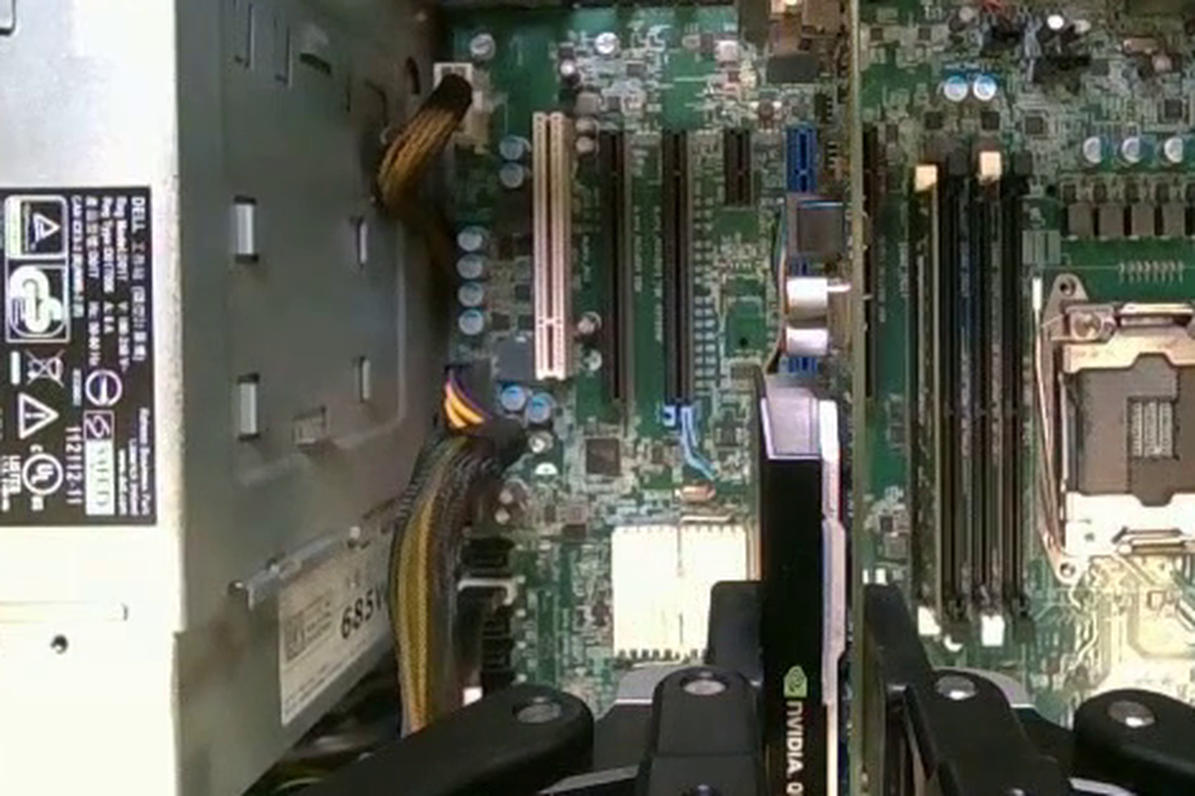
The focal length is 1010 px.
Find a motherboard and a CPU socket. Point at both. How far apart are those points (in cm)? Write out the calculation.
Motherboard: at (1137, 472), depth ≈ 32.9 cm
CPU socket: at (1150, 391), depth ≈ 32.8 cm
Difference across the image ≈ 2.7 cm
Depth difference = 32.9 − 32.8 = 0.1 cm
Distance = √(difference across the image² + depth difference²) = √(2.7² + 0.1²) = 2.7 cm
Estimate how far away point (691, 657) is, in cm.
32.9
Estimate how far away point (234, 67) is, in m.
0.210
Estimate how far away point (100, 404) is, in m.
0.190
